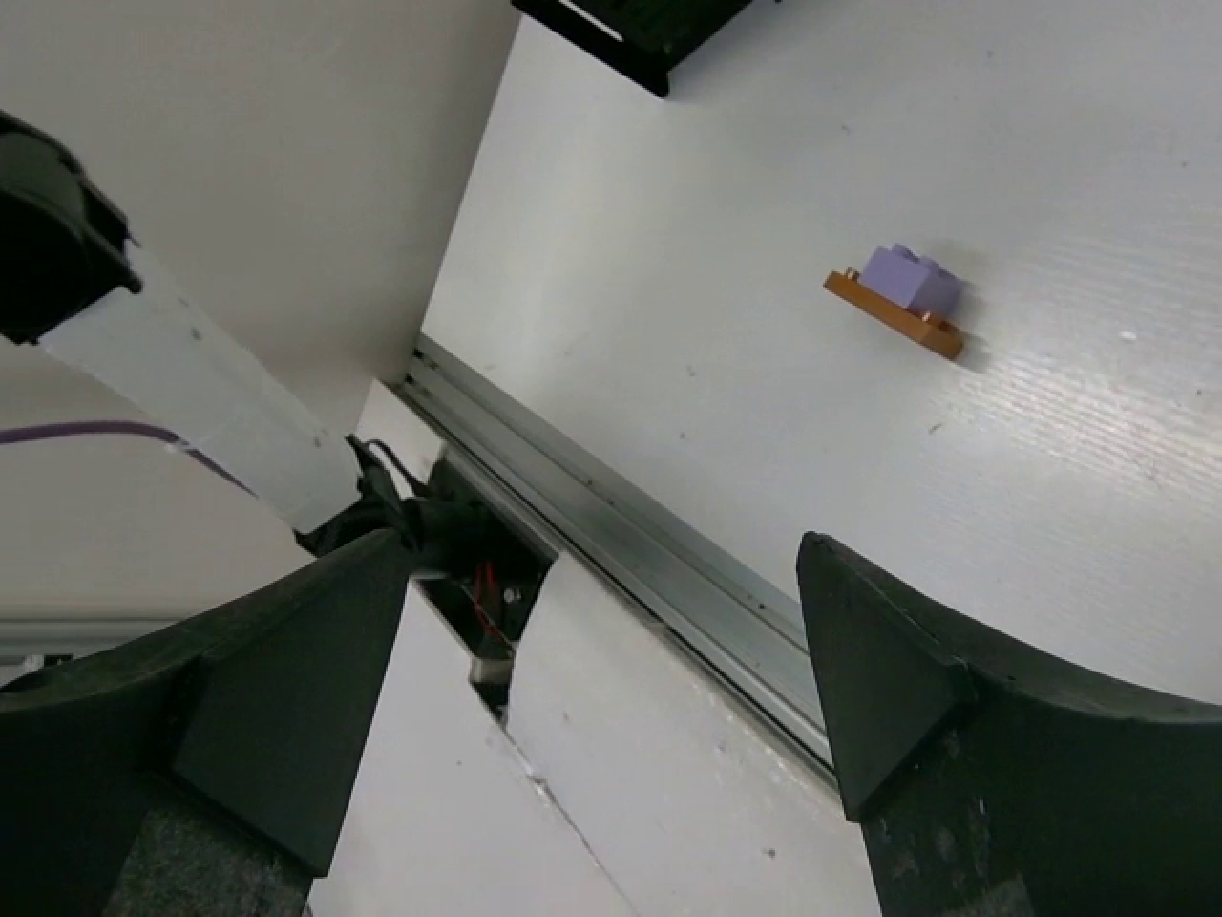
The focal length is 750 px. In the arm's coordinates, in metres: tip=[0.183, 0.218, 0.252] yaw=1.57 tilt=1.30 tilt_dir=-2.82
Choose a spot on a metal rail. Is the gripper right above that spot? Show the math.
Metal rail: at (631, 526)
Spot straight below the gripper: (1057, 611)
Offset right in the image ≈ -0.253 m
Offset up in the image ≈ 0.070 m
Image right, in the arm's axes = (cos(yaw), sin(yaw)) = (cos(1.57), sin(1.57)) = (0.001, 1.000)
Image up, in the arm's axes = (-sin(yaw), cos(yaw)) = (-1.000, 0.001)
Move = offset right × image right + offset up × image up = -0.253 × (0.001, 1.000) + 0.070 × (-1.000, 0.001) = (-0.070, -0.253) m
Goal = tip + move = (0.183, 0.218) + (-0.070, -0.253) = (0.113, -0.035) m
Distance to move = √((-0.070)² + (-0.253)²) = 0.263 m
Lined up (within 0.02 m)? 0.263 ≥ 0.02, so no
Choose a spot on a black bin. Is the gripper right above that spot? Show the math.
Black bin: at (638, 29)
Spot straight below the gripper: (1057, 611)
Offset right in the image ≈ -0.171 m
Offset up in the image ≈ 0.376 m
Image right, in the arm's axes = (cos(yaw), sin(yaw)) = (cos(1.57), sin(1.57)) = (0.001, 1.000)
Image up, in the arm's axes = (-sin(yaw), cos(yaw)) = (-1.000, 0.001)
Move = offset right × image right + offset up × image up = -0.171 × (0.001, 1.000) + 0.376 × (-1.000, 0.001) = (-0.376, -0.171) m
Goal = tip + move = (0.183, 0.218) + (-0.376, -0.171) = (-0.193, 0.047) m
Distance to move = √((-0.376)² + (-0.171)²) = 0.413 m
Lined up (within 0.02 m)? 0.413 ≥ 0.02, so no
